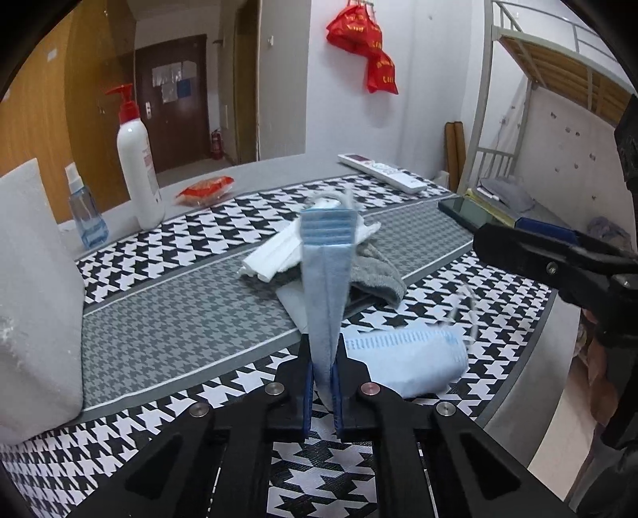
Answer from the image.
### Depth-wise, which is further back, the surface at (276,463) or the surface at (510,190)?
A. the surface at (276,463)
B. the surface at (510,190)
B.

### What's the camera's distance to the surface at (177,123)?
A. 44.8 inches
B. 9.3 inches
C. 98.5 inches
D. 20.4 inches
C.

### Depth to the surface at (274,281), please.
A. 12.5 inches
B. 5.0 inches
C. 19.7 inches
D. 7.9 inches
D.

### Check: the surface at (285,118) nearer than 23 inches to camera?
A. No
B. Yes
A.

